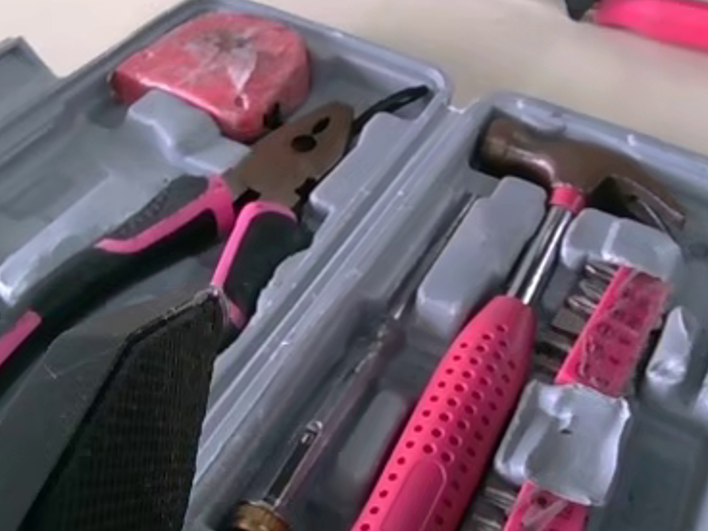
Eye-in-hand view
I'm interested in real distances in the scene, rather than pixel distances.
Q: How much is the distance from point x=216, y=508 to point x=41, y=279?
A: around 8 cm
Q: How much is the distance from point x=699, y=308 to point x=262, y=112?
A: around 15 cm
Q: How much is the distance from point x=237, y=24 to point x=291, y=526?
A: around 19 cm
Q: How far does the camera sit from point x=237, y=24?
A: around 28 cm
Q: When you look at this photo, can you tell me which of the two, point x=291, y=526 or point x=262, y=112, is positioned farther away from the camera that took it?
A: point x=262, y=112
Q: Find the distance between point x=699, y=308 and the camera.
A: around 21 cm
